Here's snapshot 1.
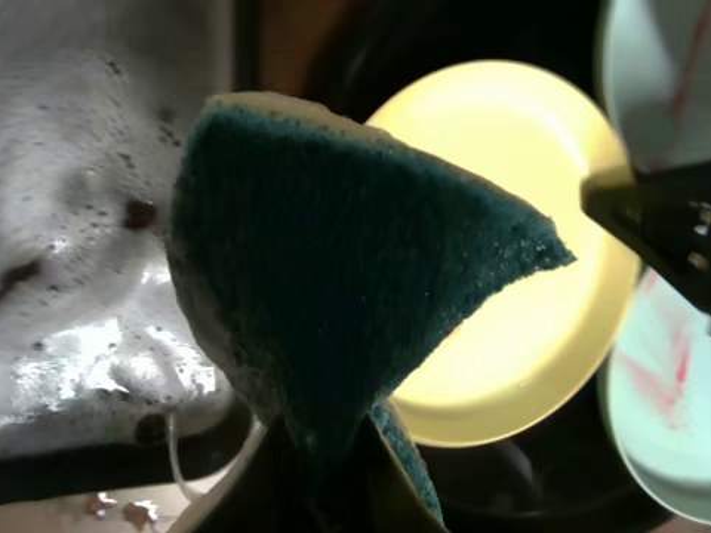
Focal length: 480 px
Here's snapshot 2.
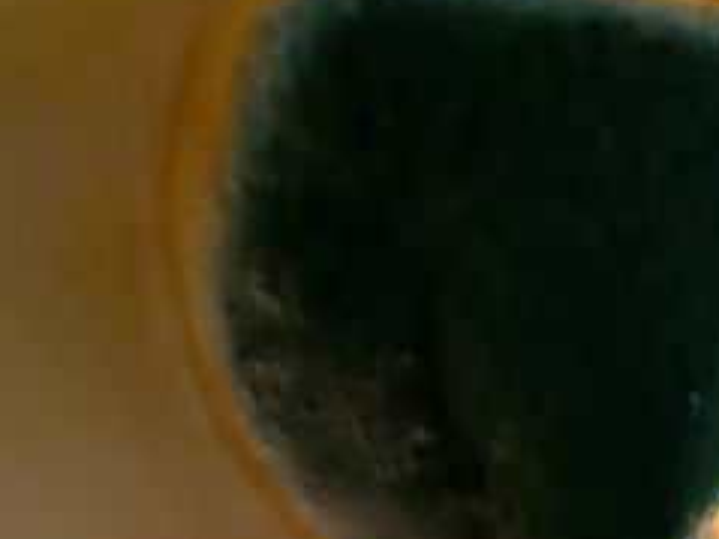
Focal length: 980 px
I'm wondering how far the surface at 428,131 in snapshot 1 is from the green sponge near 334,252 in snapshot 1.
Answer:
16cm
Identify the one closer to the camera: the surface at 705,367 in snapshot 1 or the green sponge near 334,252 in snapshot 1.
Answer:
the green sponge near 334,252 in snapshot 1
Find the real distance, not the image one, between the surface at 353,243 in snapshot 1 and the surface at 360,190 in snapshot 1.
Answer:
1cm
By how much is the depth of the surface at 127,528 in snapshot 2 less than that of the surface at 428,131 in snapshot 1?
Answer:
12cm
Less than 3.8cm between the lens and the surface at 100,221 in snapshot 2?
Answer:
no
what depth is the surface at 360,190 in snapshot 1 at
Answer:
8cm
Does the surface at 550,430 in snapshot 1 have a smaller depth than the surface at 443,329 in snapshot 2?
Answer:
no
